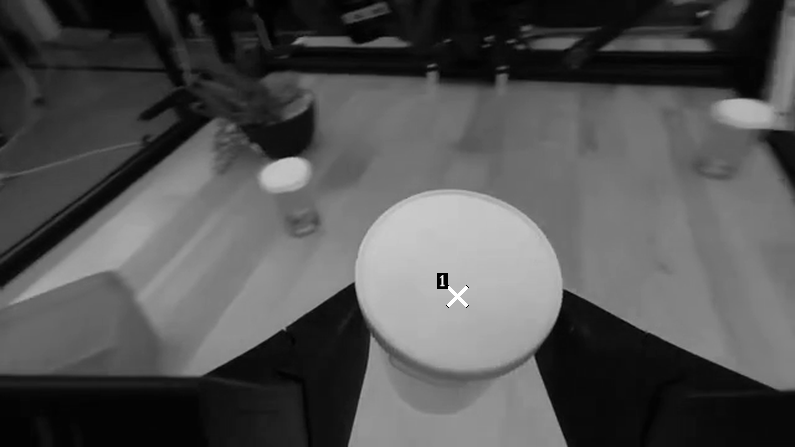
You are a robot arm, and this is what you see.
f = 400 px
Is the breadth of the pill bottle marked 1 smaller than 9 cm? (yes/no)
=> Yes
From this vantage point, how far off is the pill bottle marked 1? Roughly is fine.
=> The camera is 8 cm from the pill bottle marked 1.
